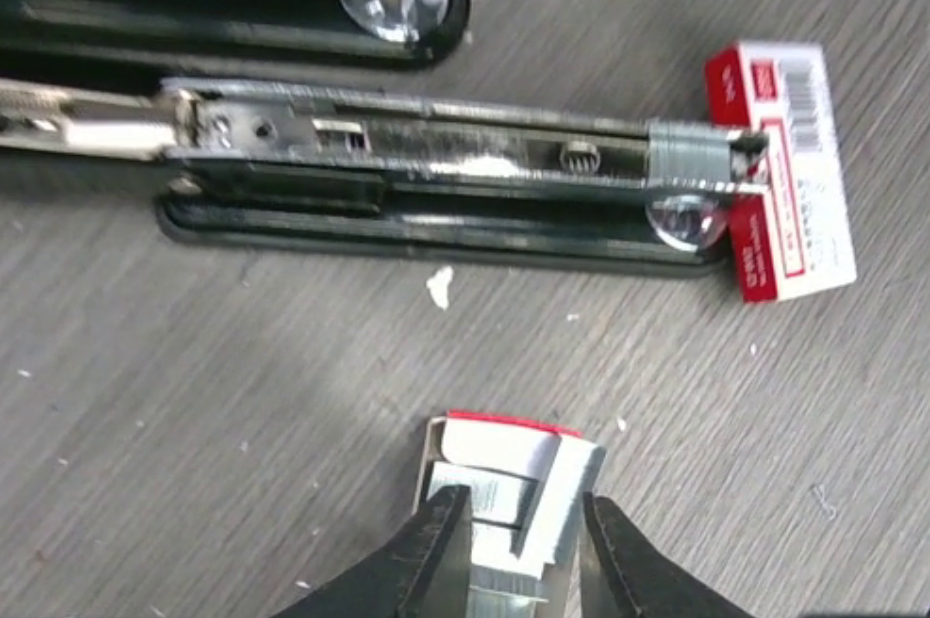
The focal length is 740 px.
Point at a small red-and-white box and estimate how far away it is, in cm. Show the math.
Position in the image: (793, 247)
Edges: (761, 44), (802, 295)
Size in the image = √((802 - 761)² + (295 - 44)²) = 254 px
Actual size ≈ 6.8 cm
Depth = focal length · actual size / size in the image = 740 · 6.8 / 254 = 19.8 cm
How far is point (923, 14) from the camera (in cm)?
24.6
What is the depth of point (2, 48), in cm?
16.1
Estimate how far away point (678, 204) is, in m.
0.19
